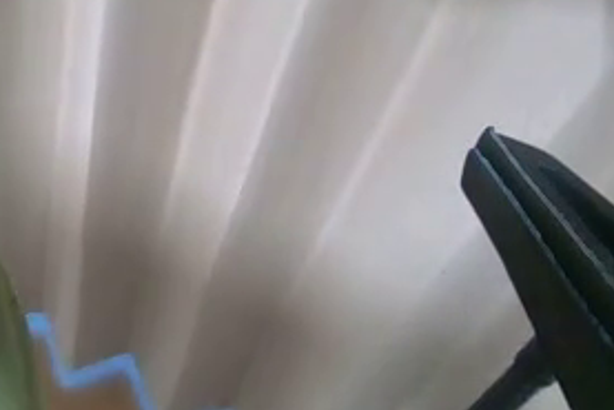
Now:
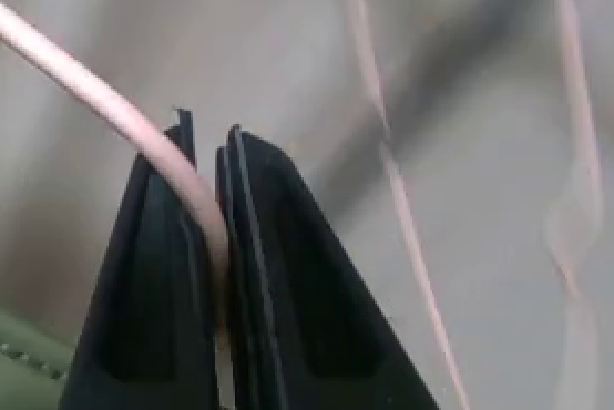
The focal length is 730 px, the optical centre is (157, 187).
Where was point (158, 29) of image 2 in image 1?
[356, 52]
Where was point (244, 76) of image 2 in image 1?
[464, 93]
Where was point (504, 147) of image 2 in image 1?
out of view
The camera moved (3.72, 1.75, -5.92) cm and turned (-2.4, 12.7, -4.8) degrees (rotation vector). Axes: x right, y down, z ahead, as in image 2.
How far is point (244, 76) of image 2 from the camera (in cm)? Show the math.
In image 1: (464, 93)
Lens distortion: small
Without the rotation = (464, 93) rotated by (2.4, -12.7, 4.8) degrees = (296, 87)
Shift in x = 296 − 244 = 52 px
Pixels from centre = 296 − 157 = 139 px
Depth = (focal length × move right − pixels from centre × move ahead) ÷ shift = (730 × 3.72 − 139 × (-5.92)) ÷ 52 = (2715.6 − (-822.88)) ÷ 52 = 3538.48 ÷ 52 = 68.0 cm
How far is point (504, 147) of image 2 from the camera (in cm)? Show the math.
In image 1: out of view, so can't triangulate
Estimated depth ≈ 66.2 cm
